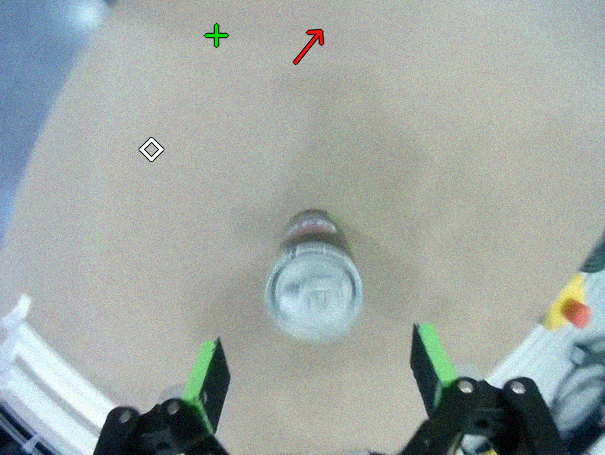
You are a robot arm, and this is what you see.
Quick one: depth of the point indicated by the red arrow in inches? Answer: around 10.5 inches
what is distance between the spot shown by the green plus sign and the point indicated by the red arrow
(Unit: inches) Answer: around 3.7 inches
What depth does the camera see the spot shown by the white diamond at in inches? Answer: around 11.7 inches
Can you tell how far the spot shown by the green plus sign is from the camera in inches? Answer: around 10.6 inches
